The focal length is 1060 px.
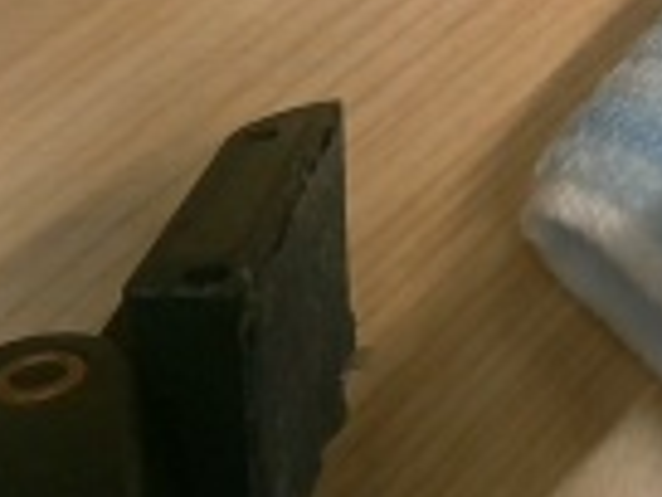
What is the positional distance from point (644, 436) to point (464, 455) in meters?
0.022

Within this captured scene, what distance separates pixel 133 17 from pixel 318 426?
6.2 centimetres

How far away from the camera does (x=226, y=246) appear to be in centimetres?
7.7

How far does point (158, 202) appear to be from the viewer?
0.405ft

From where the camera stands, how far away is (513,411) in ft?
0.398

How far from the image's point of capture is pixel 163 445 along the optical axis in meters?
0.075

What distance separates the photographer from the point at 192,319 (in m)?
0.072

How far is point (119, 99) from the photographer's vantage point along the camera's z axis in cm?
12.5

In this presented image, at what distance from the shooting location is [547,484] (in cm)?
12.0

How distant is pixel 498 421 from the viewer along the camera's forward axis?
0.121 metres

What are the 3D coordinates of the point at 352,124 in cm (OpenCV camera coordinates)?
(0.3, -1.5, 12.7)

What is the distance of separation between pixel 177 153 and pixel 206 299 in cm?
5.6

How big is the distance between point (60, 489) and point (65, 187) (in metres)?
0.065

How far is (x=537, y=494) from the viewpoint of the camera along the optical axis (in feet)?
0.392

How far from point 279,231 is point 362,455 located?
0.156ft

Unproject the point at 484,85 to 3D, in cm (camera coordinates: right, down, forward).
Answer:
(1.9, -2.0, 12.9)

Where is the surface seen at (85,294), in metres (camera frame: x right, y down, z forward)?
(-0.026, 0.005, 0.121)
